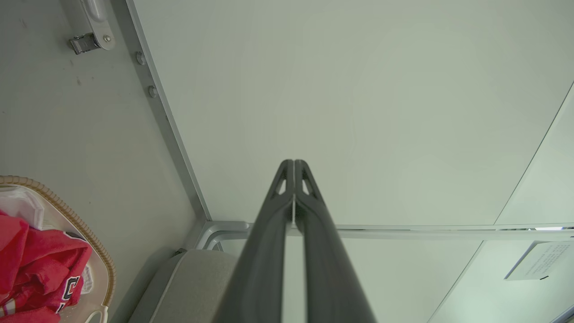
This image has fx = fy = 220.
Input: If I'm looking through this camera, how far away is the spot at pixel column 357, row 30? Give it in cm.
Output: 50.1 cm
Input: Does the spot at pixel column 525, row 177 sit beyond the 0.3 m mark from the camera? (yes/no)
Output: Yes
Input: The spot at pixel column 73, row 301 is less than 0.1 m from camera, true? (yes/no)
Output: No
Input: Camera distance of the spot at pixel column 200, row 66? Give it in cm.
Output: 58.9 cm
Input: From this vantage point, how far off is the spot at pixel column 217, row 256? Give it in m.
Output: 0.671 m
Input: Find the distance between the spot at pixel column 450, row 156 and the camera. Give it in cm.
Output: 64.2 cm
